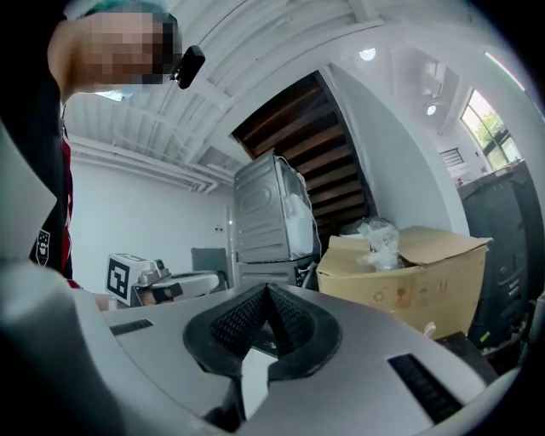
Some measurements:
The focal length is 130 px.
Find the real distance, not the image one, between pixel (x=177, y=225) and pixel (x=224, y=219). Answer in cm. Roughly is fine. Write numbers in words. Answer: ninety-six centimetres
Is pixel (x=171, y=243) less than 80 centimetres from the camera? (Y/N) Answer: N
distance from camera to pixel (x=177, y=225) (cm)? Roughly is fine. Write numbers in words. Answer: one hundred eighty-eight centimetres
